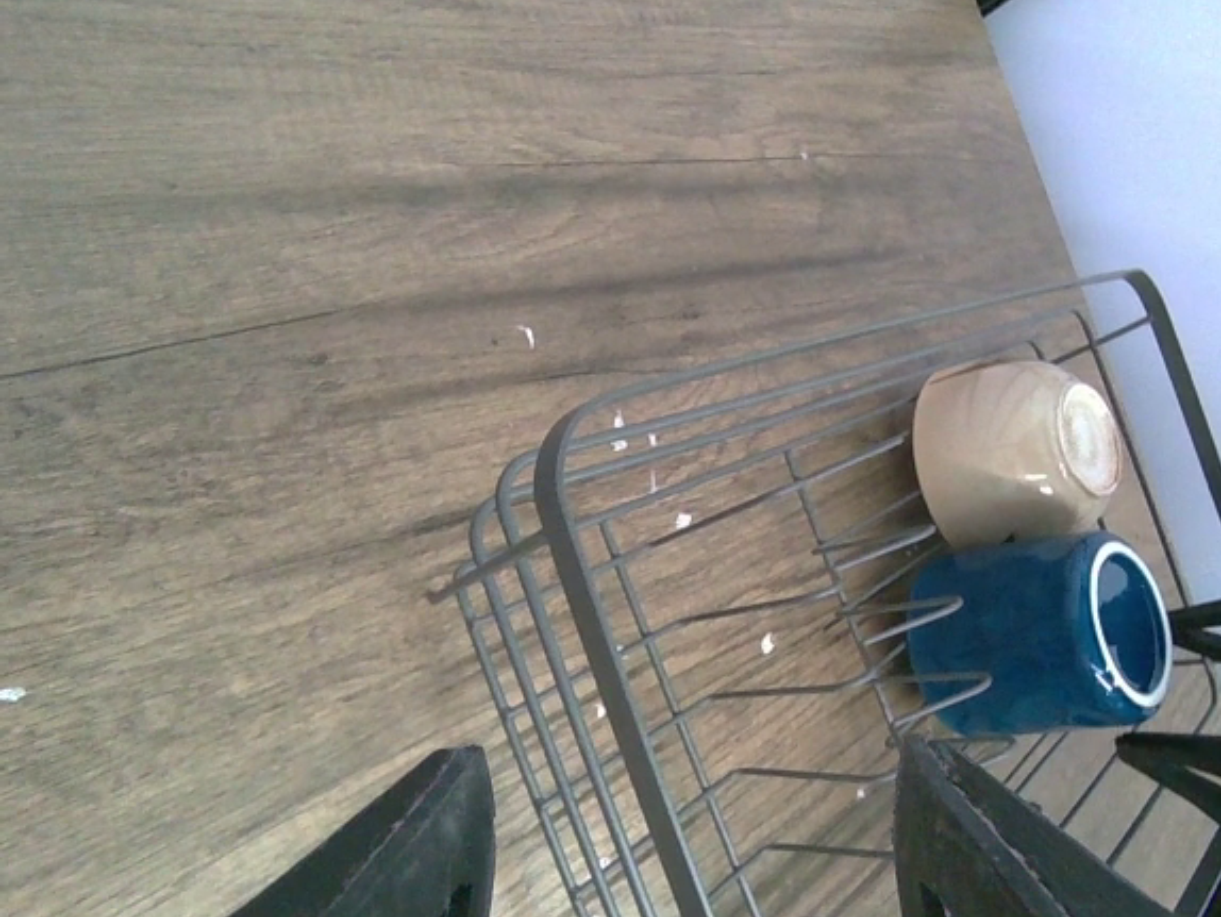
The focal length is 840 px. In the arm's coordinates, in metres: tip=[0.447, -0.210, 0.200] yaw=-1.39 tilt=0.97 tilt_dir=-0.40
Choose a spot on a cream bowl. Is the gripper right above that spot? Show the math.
Cream bowl: at (1017, 449)
Spot straight below the gripper: (279, 782)
Gap right in the picture ~ 0.291 m
Gap up in the picture ~ 0.148 m
Picture right, in the arm's axes = (cos(yaw), sin(yaw)) = (cos(-1.39), sin(-1.39)) = (0.180, -0.984)
Picture up, in the arm's axes = (-sin(yaw), cos(yaw)) = (0.984, 0.180)
Move = gap right * picture right + gap up * picture up = 0.291 * (0.180, -0.984) + 0.148 * (0.984, 0.180) = (0.198, -0.260) m
New position = tip + move = (0.447, -0.210) + (0.198, -0.260) = (0.645, -0.470) m
Length of the move = sqrt(0.198**2 + (-0.260)**2) = 0.327 m
Lined up (within 0.02 m)? 0.327 >= 0.02, so no
